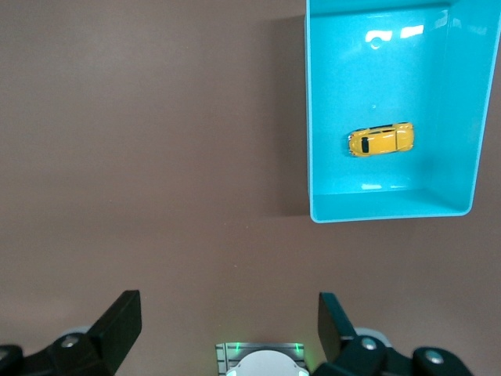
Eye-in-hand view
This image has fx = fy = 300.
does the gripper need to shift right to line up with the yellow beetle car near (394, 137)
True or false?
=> True.
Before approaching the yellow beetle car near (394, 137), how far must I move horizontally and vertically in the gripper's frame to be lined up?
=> 24.2 centimetres to the right; 10.5 centimetres up.
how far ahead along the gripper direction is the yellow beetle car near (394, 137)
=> 33.3 centimetres.
